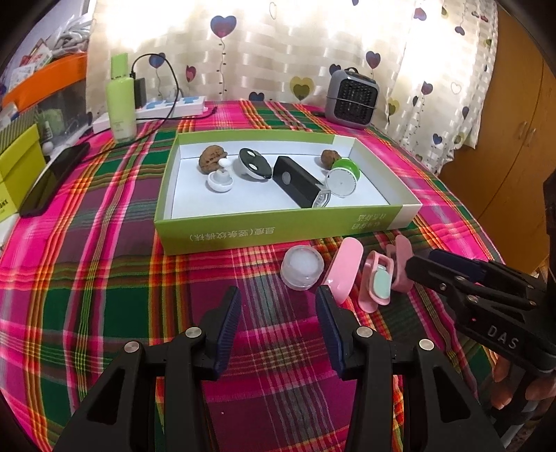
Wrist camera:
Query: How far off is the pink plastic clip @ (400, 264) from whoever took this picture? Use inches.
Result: Looking through the camera, the pink plastic clip @ (400, 264) is about 5.7 inches away.
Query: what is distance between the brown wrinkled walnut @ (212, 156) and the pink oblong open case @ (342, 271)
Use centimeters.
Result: The vector from the brown wrinkled walnut @ (212, 156) to the pink oblong open case @ (342, 271) has a length of 16.3 centimeters.
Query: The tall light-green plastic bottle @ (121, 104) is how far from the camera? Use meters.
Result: Looking through the camera, the tall light-green plastic bottle @ (121, 104) is about 0.213 meters away.
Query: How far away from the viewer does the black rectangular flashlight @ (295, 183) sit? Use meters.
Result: The black rectangular flashlight @ (295, 183) appears at a camera distance of 0.194 meters.
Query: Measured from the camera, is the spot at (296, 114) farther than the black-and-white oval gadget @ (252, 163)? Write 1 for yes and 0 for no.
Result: 1
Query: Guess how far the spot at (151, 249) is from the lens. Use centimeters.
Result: Looking through the camera, the spot at (151, 249) is about 14.5 centimeters away.
